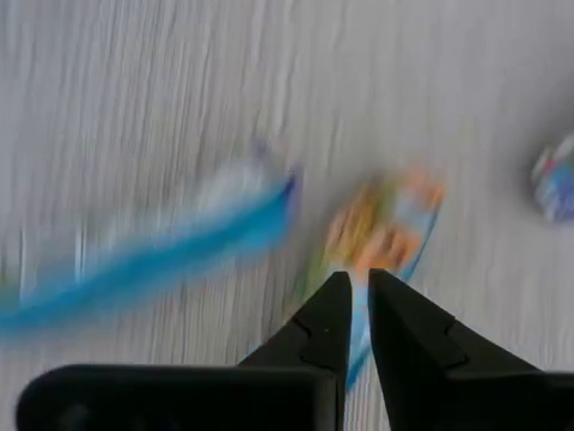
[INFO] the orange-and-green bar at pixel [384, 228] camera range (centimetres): 17.5
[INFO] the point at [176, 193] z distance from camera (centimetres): 17.6
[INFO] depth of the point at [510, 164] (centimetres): 20.4
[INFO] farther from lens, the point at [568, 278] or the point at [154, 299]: point at [568, 278]
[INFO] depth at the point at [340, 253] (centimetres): 17.1
